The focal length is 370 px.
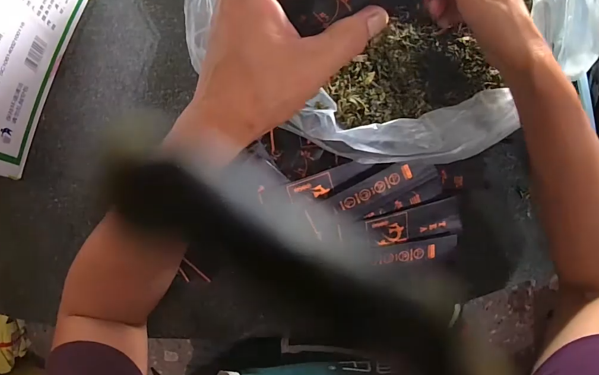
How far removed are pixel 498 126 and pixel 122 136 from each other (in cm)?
37.3

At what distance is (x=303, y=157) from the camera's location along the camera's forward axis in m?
0.361

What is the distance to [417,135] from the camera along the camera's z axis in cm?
26.6

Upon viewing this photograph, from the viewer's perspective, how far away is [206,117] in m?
0.195

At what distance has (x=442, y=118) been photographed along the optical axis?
26.8 centimetres

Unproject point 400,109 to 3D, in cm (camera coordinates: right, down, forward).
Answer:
(8.4, -6.2, 28.7)

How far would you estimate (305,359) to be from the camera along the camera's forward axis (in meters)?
0.405

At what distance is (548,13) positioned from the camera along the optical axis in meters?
0.246

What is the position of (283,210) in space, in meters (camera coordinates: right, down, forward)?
(-0.015, 0.022, 0.344)

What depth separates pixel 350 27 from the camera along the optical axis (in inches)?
7.01

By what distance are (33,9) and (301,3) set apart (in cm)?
31.2

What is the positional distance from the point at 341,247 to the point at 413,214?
0.076 meters

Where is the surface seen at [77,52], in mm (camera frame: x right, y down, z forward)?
(-274, -155, 364)

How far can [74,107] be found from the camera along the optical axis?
35.6 centimetres

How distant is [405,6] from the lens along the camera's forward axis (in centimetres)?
32.2
